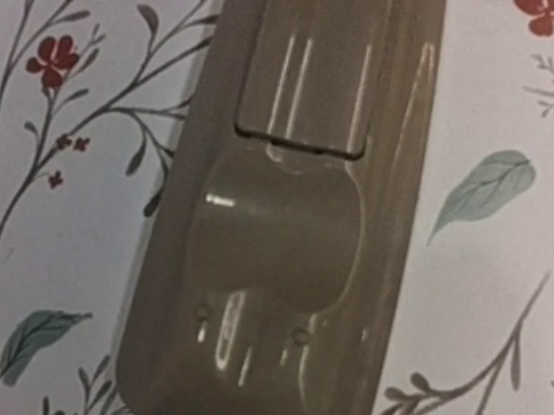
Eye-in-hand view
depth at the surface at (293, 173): 10 cm.
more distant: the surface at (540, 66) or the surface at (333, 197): The surface at (540, 66).
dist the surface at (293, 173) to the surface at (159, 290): 3 cm.
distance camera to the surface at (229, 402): 9 cm.
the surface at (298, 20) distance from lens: 10 cm.
